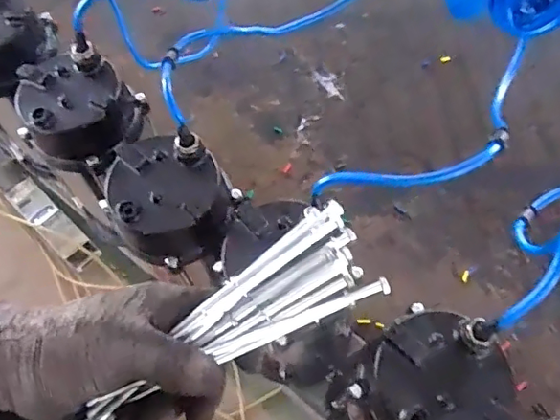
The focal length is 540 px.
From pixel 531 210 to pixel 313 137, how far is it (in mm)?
360

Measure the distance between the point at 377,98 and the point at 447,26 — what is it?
0.155 meters

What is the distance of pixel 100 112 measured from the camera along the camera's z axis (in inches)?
21.91

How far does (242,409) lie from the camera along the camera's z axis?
1411 mm

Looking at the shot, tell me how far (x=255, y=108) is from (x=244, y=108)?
0.058 ft

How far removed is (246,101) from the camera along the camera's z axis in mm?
910

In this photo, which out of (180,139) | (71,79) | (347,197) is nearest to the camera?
(180,139)

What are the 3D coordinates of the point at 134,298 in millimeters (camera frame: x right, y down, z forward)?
(-88, 54, 325)

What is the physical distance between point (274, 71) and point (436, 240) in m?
0.394

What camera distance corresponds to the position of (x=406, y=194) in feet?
2.630

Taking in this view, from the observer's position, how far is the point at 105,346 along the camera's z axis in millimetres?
296

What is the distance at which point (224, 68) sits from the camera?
0.916m

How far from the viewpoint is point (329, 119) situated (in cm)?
83.4

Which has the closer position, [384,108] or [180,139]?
[180,139]

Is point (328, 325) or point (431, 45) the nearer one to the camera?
point (328, 325)

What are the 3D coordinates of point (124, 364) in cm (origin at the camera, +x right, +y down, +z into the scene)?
(-8.7, 8.7, 30.1)

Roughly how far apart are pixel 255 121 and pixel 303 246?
53.2 cm

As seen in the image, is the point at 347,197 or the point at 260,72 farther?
the point at 260,72

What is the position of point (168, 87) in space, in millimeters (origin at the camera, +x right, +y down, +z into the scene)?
(-106, -116, 507)

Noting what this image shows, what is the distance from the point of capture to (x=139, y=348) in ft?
0.985

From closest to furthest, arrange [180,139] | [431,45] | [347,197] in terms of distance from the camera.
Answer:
[180,139] → [347,197] → [431,45]

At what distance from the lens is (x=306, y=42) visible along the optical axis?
0.904m

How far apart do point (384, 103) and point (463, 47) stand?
0.498ft
